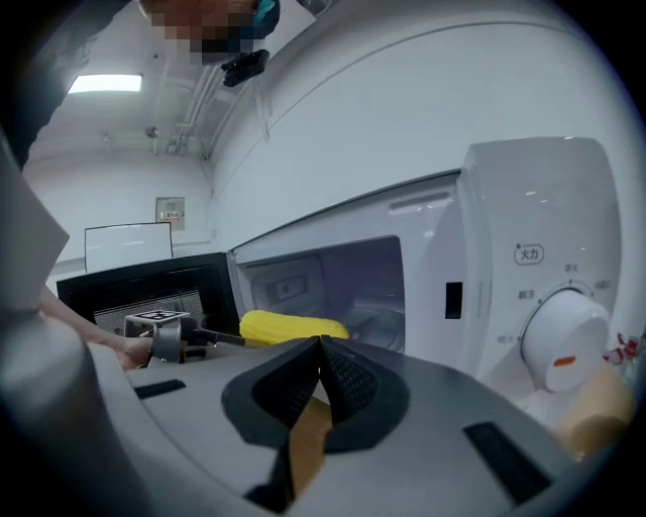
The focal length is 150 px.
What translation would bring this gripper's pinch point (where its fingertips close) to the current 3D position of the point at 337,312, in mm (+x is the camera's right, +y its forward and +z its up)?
(51, 293, -90)

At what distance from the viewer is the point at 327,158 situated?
0.71 meters

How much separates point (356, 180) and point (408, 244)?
66.5 cm

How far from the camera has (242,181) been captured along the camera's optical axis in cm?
128.2

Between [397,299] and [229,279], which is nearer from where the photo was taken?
[229,279]

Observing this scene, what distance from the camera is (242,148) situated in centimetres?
126.4

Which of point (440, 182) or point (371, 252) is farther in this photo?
point (371, 252)

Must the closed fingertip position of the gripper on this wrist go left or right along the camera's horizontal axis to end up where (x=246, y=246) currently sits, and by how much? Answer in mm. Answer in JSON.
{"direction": "left", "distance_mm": 101}

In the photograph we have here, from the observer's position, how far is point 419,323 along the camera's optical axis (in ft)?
0.27

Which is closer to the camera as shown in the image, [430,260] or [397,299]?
[430,260]

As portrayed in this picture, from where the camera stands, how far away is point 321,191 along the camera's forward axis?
2.484ft

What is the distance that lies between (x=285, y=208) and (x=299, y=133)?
502mm

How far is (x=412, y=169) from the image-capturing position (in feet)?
1.58

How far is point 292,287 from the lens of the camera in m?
0.39

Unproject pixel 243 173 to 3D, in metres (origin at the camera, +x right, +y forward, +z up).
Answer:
(-0.755, 1.267, 0.847)

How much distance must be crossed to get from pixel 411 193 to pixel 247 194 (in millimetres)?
1473

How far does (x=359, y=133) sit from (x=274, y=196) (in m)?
0.68

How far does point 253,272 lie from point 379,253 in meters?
0.28

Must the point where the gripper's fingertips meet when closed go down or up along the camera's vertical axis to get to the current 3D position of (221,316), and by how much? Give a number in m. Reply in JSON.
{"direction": "down", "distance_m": 0.051}

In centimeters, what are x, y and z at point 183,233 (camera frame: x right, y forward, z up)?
(-195.5, 169.5, 37.4)

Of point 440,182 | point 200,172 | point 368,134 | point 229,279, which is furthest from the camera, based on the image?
point 200,172

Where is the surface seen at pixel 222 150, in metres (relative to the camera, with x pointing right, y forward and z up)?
(-1.389, 1.638, 1.537)

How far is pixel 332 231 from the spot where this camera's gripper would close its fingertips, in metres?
0.08

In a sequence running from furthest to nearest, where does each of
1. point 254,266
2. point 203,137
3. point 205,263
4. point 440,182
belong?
point 203,137, point 254,266, point 205,263, point 440,182

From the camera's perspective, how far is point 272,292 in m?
0.34

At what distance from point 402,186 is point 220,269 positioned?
28.8 cm

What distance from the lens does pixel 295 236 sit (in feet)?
0.45
